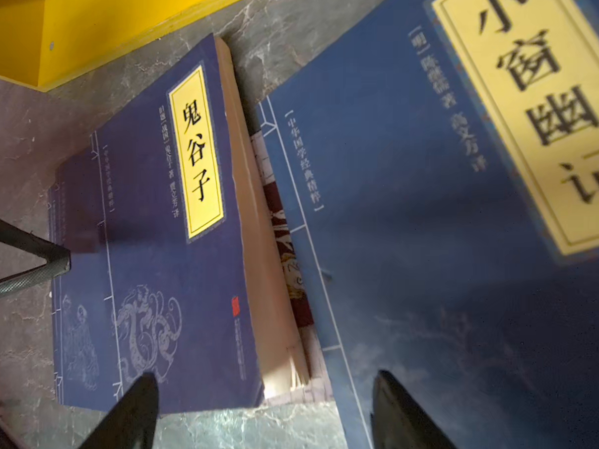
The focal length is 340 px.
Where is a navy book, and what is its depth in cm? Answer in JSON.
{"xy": [155, 223], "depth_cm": 20.5}
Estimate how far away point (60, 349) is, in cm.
27.8
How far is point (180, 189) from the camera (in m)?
0.195
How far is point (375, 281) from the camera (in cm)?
12.9
